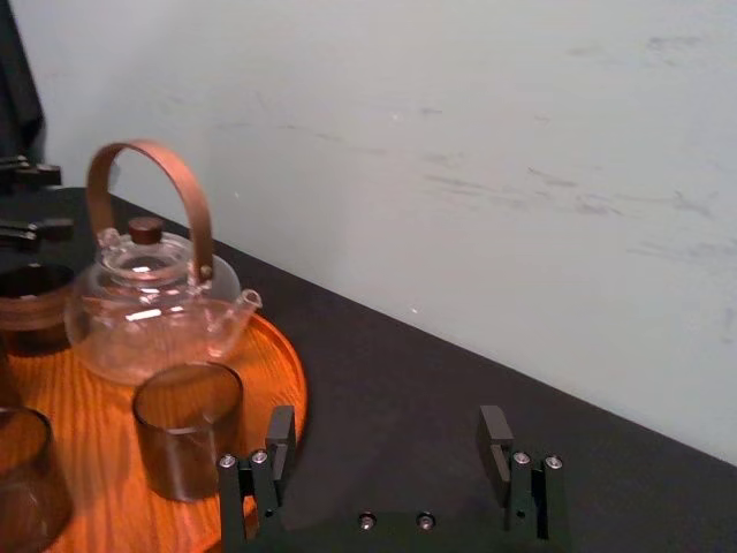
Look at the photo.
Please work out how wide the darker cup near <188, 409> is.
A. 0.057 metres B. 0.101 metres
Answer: A
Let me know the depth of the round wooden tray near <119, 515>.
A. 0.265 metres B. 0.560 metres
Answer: A
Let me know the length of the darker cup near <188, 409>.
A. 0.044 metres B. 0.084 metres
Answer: B
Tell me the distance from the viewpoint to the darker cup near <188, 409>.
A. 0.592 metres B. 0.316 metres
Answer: B
